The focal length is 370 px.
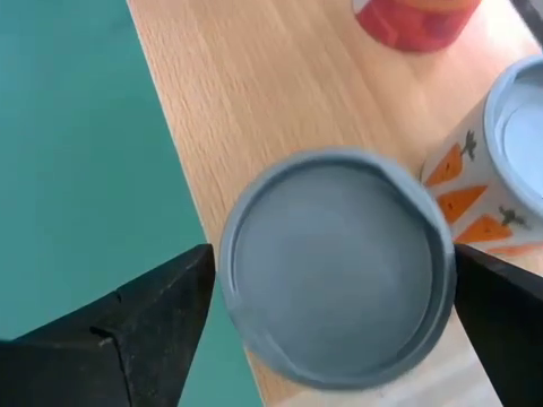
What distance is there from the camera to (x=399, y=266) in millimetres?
100

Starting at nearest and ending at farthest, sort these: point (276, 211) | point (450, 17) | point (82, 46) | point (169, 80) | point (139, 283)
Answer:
point (139, 283) → point (276, 211) → point (450, 17) → point (169, 80) → point (82, 46)

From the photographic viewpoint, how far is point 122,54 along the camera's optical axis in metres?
0.359

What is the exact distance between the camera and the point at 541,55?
0.115m

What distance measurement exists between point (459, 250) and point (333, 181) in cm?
4.0

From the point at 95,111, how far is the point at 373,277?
32.3cm

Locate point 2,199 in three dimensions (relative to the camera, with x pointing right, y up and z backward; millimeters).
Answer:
(-221, 3, -321)

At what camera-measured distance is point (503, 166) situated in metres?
0.106

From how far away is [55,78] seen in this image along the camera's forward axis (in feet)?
1.156

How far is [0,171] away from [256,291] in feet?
1.060

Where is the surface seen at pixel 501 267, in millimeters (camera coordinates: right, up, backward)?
(55, -15, -83)

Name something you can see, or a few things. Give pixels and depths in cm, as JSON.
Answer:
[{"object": "label", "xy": [462, 201], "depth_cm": 12.8}, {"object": "reddish can", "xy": [414, 20], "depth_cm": 16.0}]

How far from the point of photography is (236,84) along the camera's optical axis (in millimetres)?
180

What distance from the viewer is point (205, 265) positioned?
0.100m

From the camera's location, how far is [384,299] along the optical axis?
9.8 centimetres

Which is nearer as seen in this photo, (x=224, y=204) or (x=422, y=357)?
(x=422, y=357)

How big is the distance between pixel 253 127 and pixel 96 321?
0.123 m

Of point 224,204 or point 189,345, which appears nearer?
point 189,345
